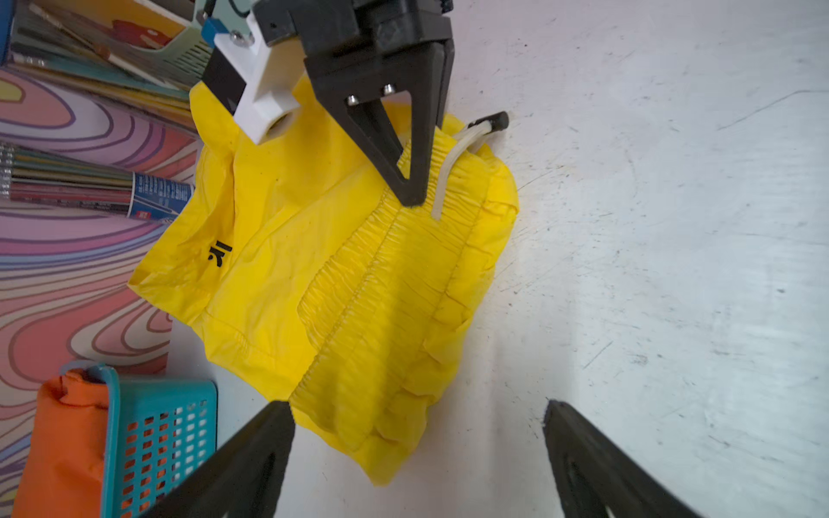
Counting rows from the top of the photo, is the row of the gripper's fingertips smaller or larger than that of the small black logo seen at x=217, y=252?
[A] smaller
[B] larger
[B] larger
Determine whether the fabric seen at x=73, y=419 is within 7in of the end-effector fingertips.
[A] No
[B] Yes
[A] No
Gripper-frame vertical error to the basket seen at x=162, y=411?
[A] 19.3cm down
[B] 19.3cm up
[A] 19.3cm down
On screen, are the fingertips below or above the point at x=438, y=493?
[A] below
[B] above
[B] above
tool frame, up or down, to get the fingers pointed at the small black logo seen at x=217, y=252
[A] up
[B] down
[B] down
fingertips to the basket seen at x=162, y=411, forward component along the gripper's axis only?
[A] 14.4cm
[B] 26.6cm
[A] 14.4cm
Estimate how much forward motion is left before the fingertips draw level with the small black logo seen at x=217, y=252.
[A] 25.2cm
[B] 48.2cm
[A] 25.2cm
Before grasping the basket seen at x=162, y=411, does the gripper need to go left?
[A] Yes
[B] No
[A] Yes
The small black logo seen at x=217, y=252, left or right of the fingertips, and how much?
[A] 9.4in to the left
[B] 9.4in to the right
[A] 9.4in to the left
